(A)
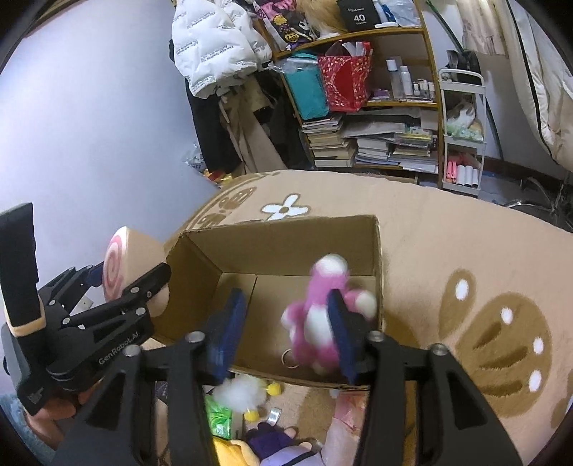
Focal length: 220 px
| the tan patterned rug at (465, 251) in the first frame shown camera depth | 9 inches |
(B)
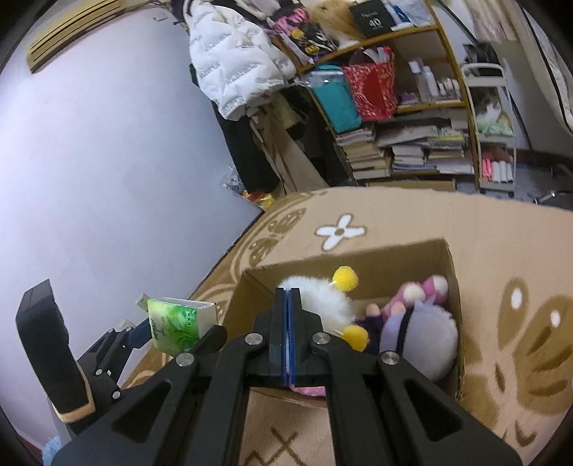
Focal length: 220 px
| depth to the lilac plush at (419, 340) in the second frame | 5 inches |
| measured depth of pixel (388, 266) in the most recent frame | 8 inches |
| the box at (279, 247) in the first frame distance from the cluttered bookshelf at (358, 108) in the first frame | 32 inches |
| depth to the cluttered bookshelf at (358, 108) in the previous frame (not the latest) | 30 inches |
